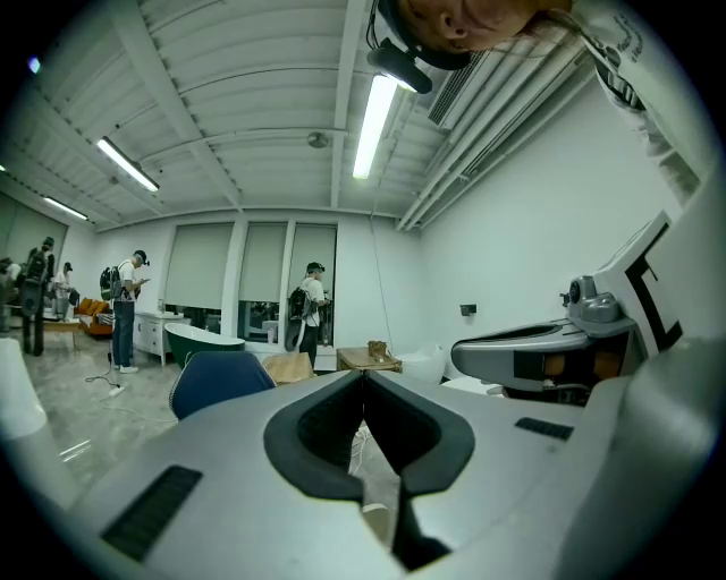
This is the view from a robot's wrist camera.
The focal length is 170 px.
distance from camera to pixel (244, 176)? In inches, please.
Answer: 79.3 inches from the camera.
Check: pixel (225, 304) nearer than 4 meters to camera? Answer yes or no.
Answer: Yes
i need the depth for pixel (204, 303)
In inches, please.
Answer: Its depth is about 95.4 inches.
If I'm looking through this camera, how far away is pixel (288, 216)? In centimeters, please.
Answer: About 291.2 centimeters from the camera.
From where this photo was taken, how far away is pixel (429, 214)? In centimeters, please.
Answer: I'd say 290.0 centimeters.
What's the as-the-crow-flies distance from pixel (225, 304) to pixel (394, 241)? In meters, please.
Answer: Close to 3.242 meters.
